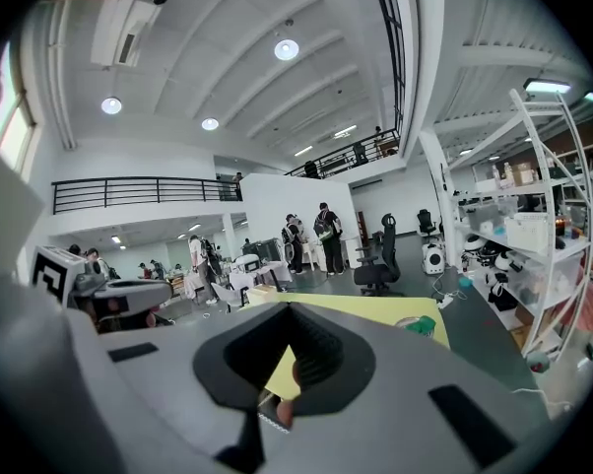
Input: Would the spot at pixel (404,124) be more than 4 feet from the camera in this shot?
Output: yes
Input: Would the spot at pixel (167,150) be more than 30 feet from the camera in this shot?
Output: no
Input: Would the spot at pixel (193,194) be more than 6.3 feet from the camera in this shot?
Output: yes
